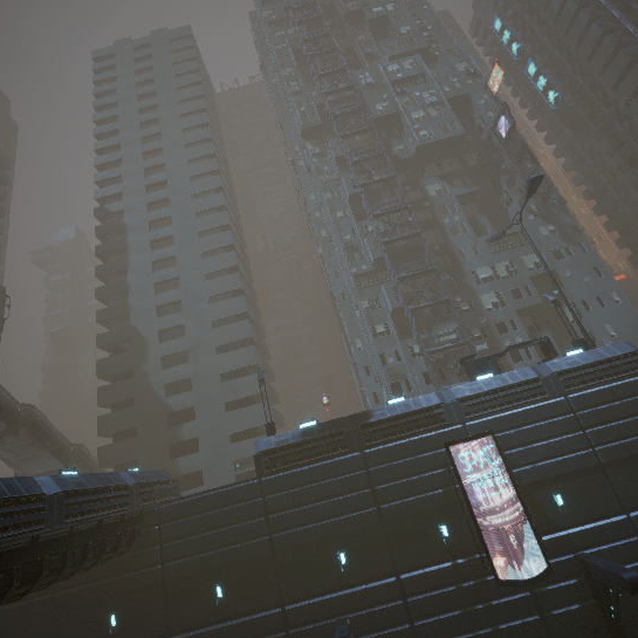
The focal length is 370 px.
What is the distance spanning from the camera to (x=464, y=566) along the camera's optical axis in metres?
19.7

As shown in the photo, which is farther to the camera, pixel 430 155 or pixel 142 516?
pixel 430 155

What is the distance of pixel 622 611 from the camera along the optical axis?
61.7 feet

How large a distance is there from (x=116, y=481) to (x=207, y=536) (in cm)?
576

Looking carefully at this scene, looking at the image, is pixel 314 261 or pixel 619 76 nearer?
pixel 619 76

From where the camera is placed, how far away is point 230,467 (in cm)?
3538

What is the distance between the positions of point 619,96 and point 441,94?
78.6ft

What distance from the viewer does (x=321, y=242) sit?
46.5 meters

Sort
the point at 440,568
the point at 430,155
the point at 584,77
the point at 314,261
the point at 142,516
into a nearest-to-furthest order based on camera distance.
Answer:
1. the point at 440,568
2. the point at 142,516
3. the point at 430,155
4. the point at 584,77
5. the point at 314,261

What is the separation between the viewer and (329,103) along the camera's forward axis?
51247mm

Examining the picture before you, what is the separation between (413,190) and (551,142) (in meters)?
35.5

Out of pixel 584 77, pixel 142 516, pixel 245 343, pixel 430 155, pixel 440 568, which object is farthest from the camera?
pixel 584 77

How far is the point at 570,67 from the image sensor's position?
51.6m

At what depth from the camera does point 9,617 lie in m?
20.1

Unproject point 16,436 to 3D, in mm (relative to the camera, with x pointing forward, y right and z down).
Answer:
(31284, -25653, 9870)

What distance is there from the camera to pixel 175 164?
48.7 meters

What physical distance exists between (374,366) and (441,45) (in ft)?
160

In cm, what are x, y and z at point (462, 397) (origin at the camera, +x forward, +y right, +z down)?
(2288, 848, 458)

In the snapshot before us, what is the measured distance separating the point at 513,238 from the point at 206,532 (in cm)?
4109

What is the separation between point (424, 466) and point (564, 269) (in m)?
30.3

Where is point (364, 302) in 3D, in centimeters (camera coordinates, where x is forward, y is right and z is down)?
(4030, 482, -185)

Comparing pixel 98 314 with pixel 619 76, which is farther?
pixel 619 76

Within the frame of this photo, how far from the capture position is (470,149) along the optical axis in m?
46.2
